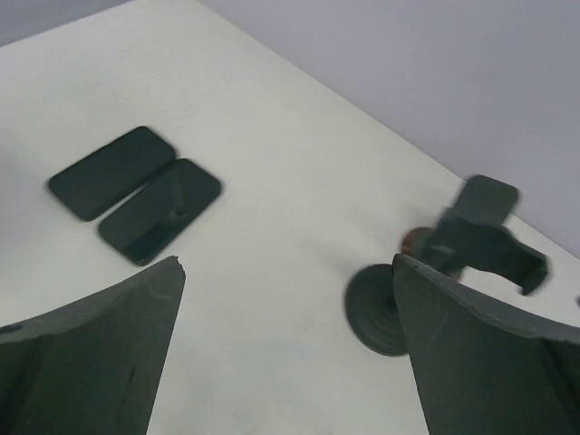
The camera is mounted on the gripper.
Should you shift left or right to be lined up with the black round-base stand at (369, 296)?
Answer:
right
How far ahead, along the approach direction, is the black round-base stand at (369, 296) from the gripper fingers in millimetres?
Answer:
118
